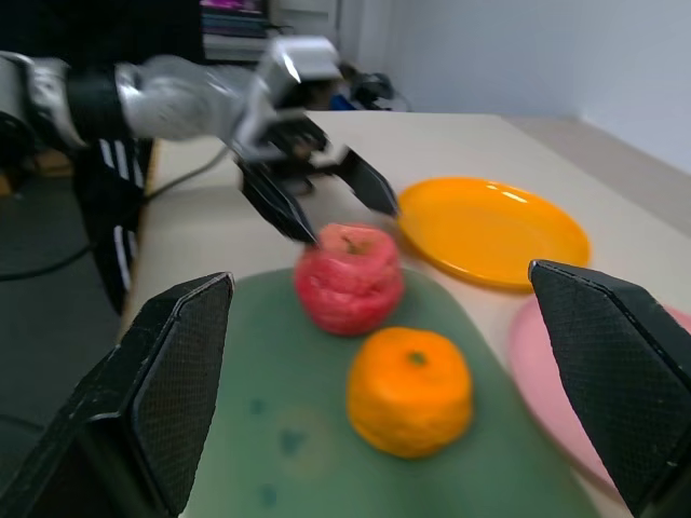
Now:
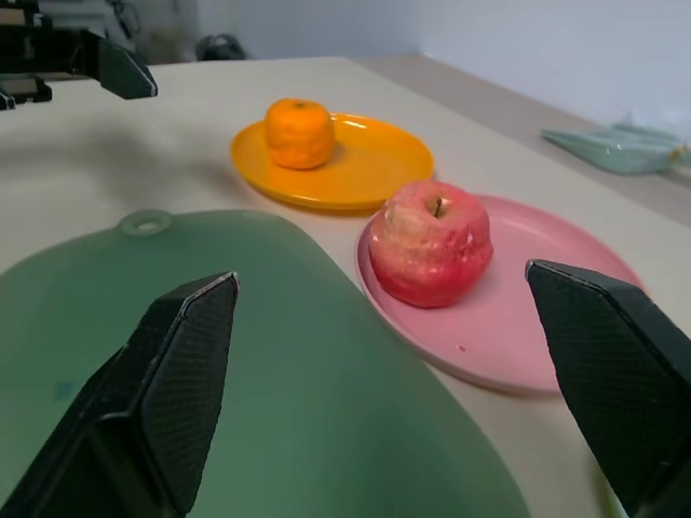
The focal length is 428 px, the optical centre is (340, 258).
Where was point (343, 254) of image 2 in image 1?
[494, 331]
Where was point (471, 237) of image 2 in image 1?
hidden
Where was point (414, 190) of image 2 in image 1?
hidden
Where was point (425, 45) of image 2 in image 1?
[588, 113]
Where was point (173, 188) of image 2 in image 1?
hidden
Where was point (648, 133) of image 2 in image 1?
out of view
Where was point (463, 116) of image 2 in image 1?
[624, 196]
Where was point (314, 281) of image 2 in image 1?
[465, 354]
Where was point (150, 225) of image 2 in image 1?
hidden
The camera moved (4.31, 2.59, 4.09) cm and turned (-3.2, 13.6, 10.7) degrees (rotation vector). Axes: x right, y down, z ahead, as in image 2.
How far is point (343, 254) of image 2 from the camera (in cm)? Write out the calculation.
Match in image 1: (494, 331)
Lens distortion: small
Corrected for the turn = (494, 331) rotated by (3.2, -13.6, -10.7) degrees = (394, 284)
Parallax in x = 394 - 343 = 51 px
Pixels from centre = 394 - 340 = 54 px
Depth = (focal length × move right - pixels from centre × move ahead) / parallax = (428 × 4.31 - 54 × 4.09) / 51 = (1844.68 - 220.86) / 51 = 1623.82 / 51 = 31.8 cm
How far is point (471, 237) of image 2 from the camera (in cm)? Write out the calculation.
Match in image 1: hidden, so can't triangulate
Estimated depth ≈ 25.4 cm
